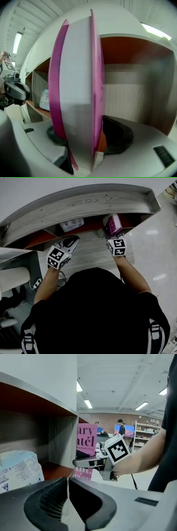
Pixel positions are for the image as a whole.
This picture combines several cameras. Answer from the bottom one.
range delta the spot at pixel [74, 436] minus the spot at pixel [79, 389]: -66 inches
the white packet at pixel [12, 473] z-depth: 3 inches
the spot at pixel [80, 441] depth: 11 inches
